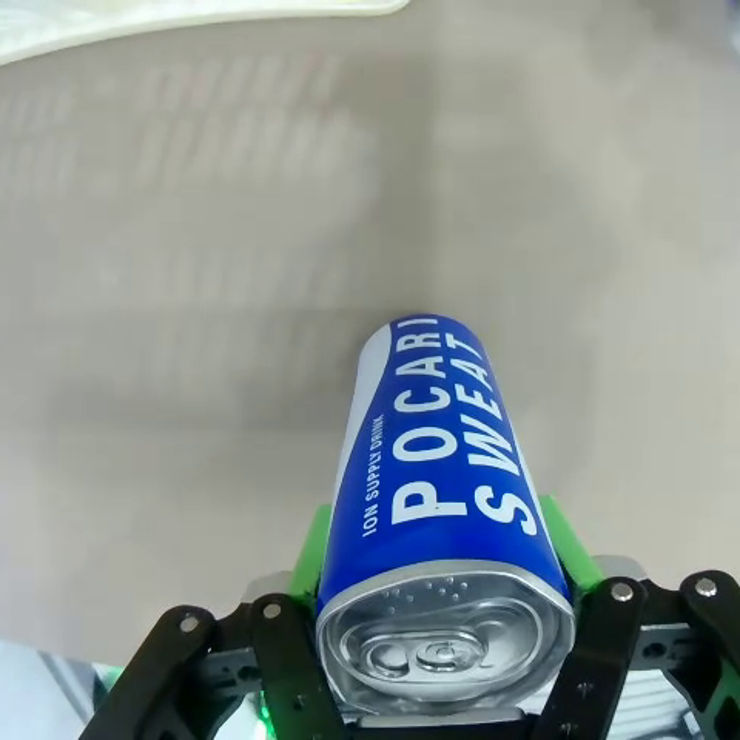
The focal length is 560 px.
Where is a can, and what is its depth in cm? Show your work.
Position in the image: (441, 461)
Edges: (331, 516), (542, 512)
Apparent size = √((542 − 331)² + (516 − 512)²) = 211 px
True size ≈ 4.5 cm
Depth = focal length × true size / apparent size = 560 × 4.5 / 211 = 11.9 cm
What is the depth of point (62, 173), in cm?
18.2
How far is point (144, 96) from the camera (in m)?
0.17
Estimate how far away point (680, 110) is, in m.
0.18
